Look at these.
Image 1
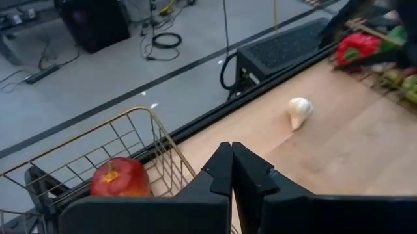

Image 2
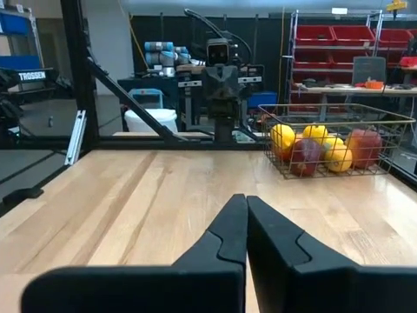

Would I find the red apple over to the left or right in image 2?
right
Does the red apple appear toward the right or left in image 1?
left
